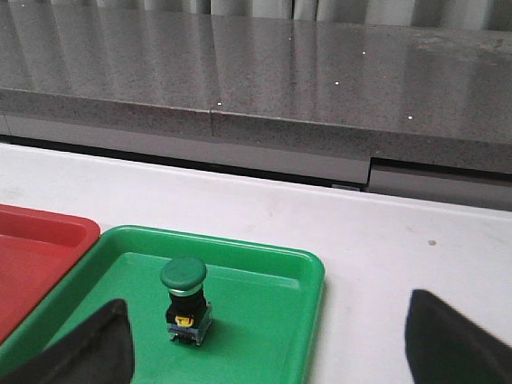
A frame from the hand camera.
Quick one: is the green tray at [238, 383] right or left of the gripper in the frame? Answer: left
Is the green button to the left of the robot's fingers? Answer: yes
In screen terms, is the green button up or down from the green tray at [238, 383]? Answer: up
